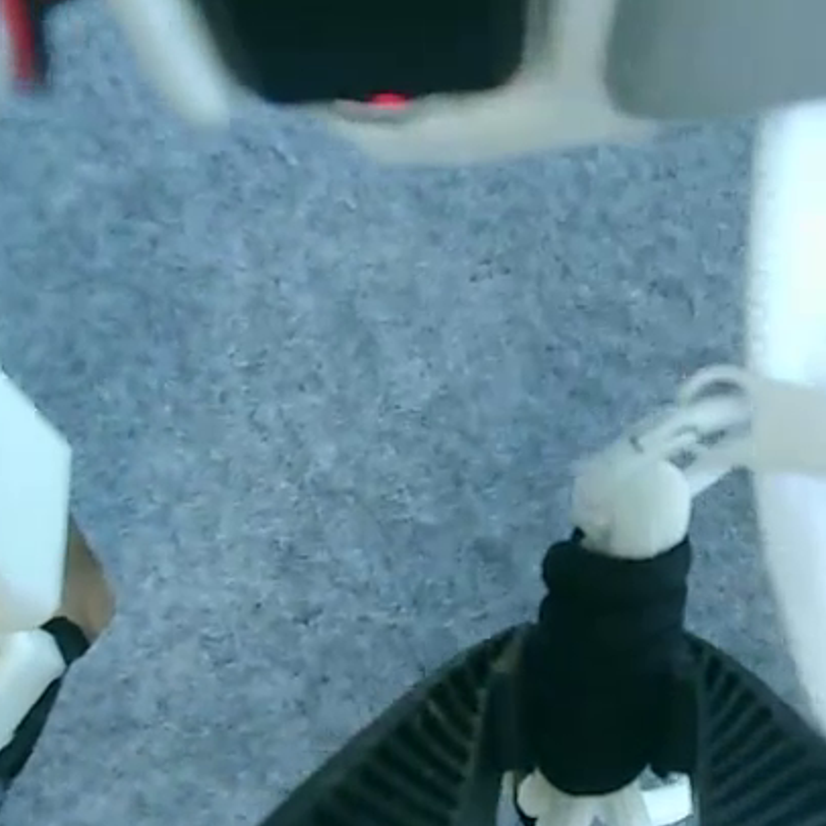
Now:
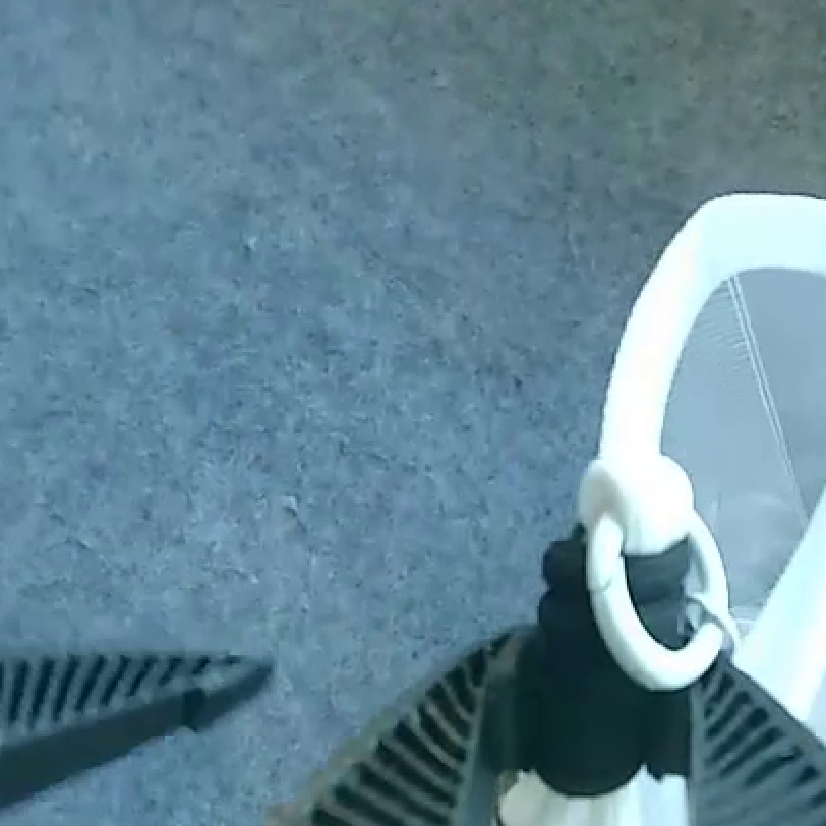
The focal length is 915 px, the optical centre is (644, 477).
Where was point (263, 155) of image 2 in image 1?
out of view
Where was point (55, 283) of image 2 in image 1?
out of view
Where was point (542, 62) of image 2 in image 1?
out of view
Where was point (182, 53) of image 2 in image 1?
out of view
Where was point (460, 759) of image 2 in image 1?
on the gripper
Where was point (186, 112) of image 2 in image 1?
out of view
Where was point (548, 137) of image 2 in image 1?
out of view
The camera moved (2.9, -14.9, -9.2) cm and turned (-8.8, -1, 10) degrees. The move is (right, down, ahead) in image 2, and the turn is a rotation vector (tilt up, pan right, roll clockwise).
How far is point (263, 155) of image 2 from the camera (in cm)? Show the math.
Same point in image 1: out of view, so can't triangulate
Depth by eye ≈ 39.6 cm
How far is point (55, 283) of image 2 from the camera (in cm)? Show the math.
Same point in image 1: out of view, so can't triangulate
Depth by eye ≈ 37.8 cm
